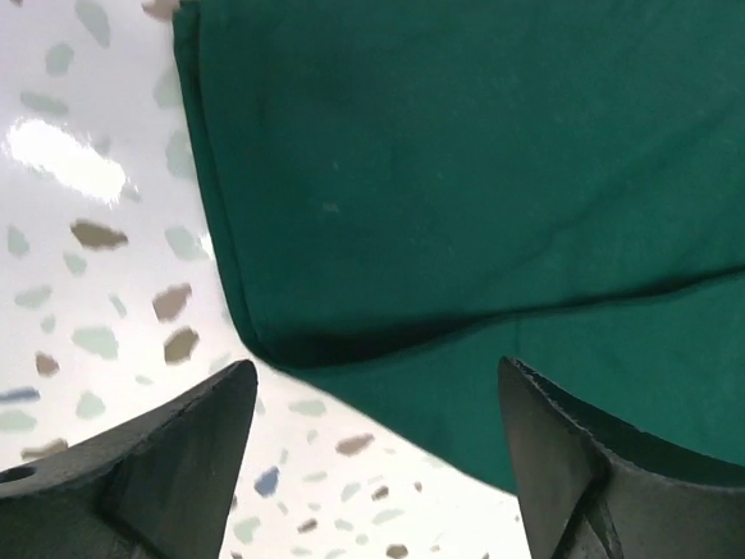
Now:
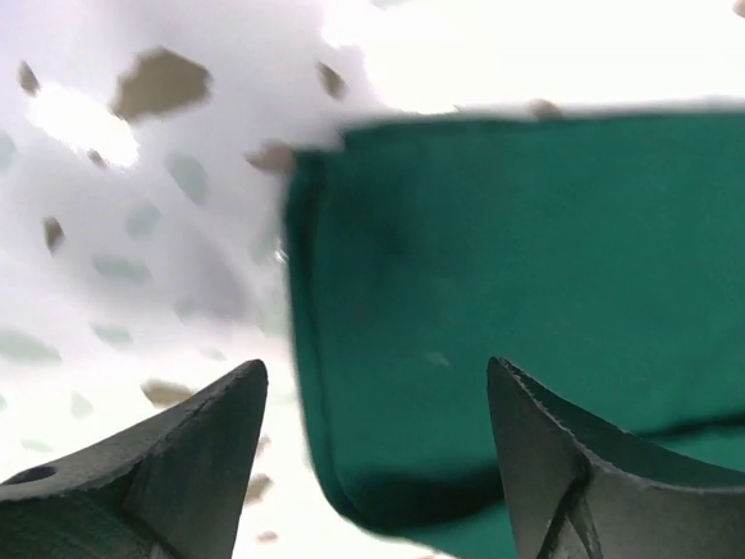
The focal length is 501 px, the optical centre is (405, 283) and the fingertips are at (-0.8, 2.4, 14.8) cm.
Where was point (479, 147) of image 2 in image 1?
out of view
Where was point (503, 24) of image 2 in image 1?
out of view
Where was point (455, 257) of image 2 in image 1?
[330, 103]
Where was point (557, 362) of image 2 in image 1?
[443, 216]
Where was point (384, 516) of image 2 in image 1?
[290, 358]
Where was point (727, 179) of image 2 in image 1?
[560, 40]
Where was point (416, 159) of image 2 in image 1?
[278, 5]
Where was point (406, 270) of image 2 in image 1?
[288, 114]
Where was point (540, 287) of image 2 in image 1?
[413, 135]
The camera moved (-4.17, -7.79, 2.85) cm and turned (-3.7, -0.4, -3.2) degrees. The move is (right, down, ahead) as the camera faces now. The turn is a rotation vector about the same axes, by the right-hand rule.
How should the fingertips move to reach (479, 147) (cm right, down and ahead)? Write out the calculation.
Match in image 1: out of view, so can't triangulate
Estimated depth: about 14.7 cm
Right of the camera = (x - centre x) * depth / focal length = (479 - 405) * 14.7 / 501 = 2.2 cm
Down from the camera = (y - centre y) * depth / focal length = (147 - 283) * 14.7 / 501 = -4.0 cm
Offset = (right, down, depth) - fingertips = (2.2, -4.0, 14.7) - (-0.8, 2.4, 14.8) = (3.0, -6.4, -0.1) cm
Would the fingertips close on that exact spot? no
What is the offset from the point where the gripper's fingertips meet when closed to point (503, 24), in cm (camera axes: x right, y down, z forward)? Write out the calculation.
Match in image 1: out of view, so can't triangulate
Estimated depth: about 13.4 cm
Right of the camera = (x - centre x) * depth / focal length = (503 - 405) * 13.4 / 501 = 2.6 cm
Down from the camera = (y - centre y) * depth / focal length = (24 - 283) * 13.4 / 501 = -6.9 cm
Offset = (right, down, depth) - fingertips = (2.6, -6.9, 13.4) - (-0.8, 2.4, 14.8) = (3.4, -9.3, -1.4) cm
Would the fingertips close on that exact spot? no
